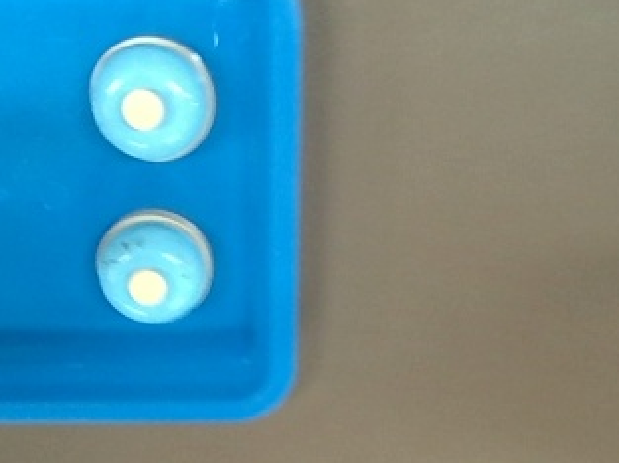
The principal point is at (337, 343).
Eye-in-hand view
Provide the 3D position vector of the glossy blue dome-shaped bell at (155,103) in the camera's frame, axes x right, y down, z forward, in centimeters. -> (-8.9, -11.7, 37.3)
